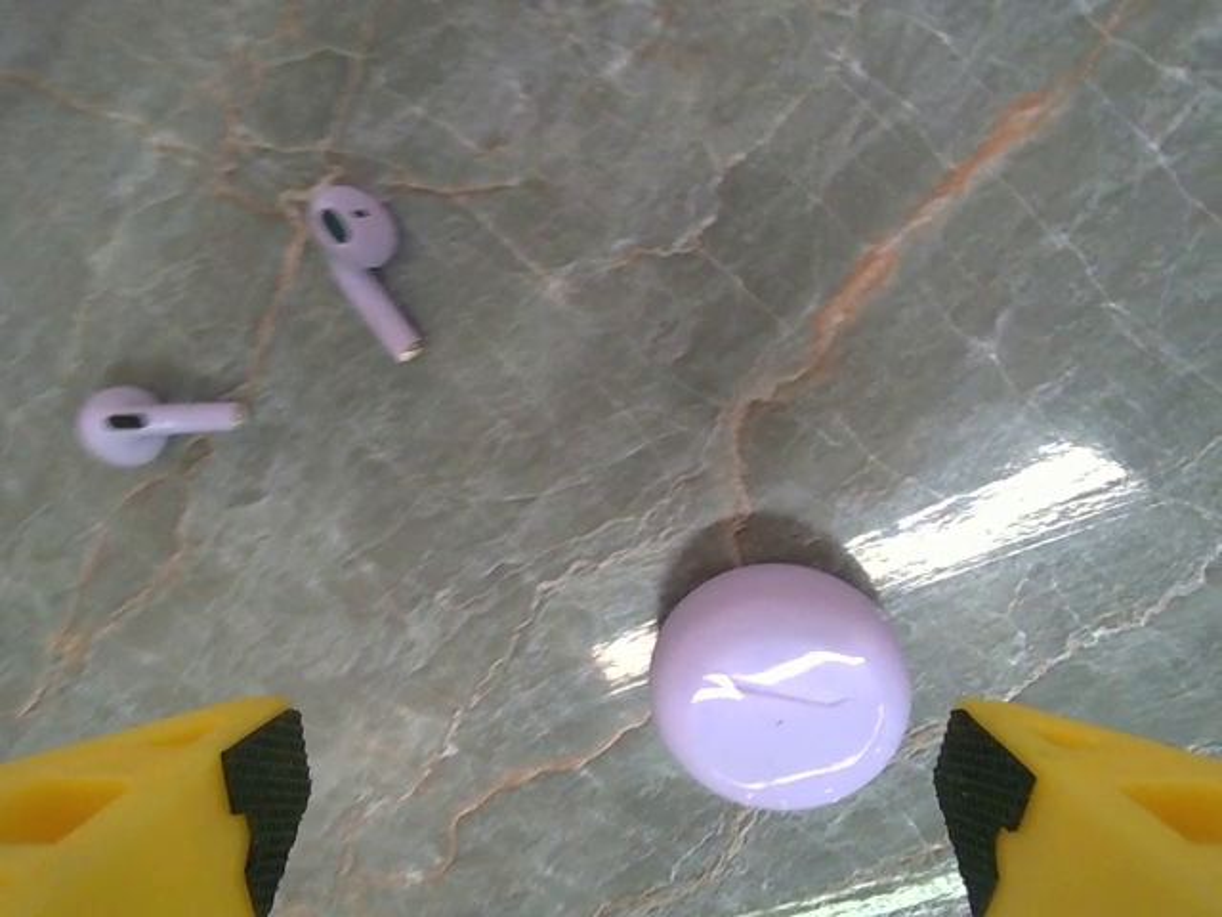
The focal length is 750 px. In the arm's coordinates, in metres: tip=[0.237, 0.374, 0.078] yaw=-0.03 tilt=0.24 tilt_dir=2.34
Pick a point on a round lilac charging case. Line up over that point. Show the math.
Round lilac charging case: pixel (778, 677)
Where the gripper would land: (673, 542)
Offset right in the image ~ 0.021 m
Offset up in the image ~ -0.017 m
Image right, in the arm's axes = (cos(yaw), sin(yaw)) = (cos(-0.03), sin(-0.03)) = (1.000, -0.030)
Image up, in the arm's axes = (-sin(yaw), cos(yaw)) = (0.030, 1.000)
Move = offset right * image right + offset up * image up = 0.021 * (1.000, -0.030) + (-0.017) * (0.030, 1.000) = (0.020, -0.018) m
New position = tip + move = (0.237, 0.374) + (0.020, -0.018) = (0.257, 0.356) m
Distance to move = sqrt(0.020**2 + (-0.018)**2) = 0.027 m
Lined up already (within 0.02 m)? 0.027 >= 0.02, so no
